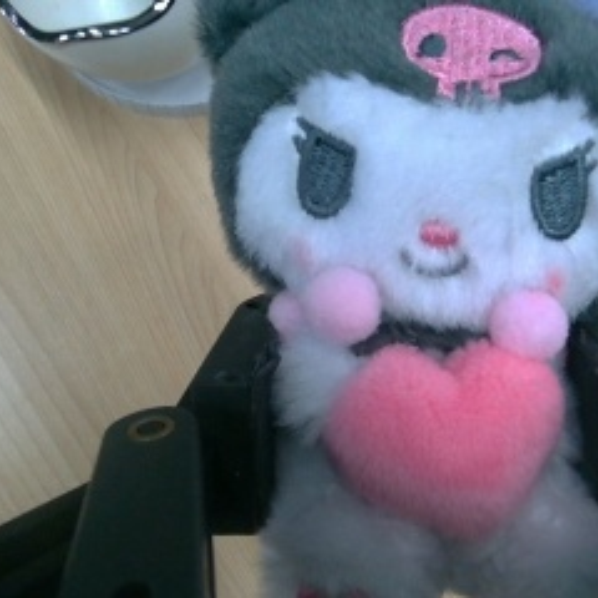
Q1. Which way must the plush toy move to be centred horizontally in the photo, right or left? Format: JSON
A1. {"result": "left"}

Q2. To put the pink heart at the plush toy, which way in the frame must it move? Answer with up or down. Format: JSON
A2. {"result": "up"}

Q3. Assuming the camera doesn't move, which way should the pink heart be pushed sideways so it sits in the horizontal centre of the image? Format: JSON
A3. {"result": "left"}

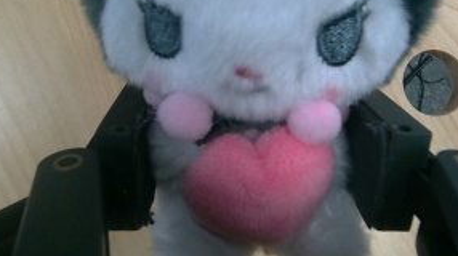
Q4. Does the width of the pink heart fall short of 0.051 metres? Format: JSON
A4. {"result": true}

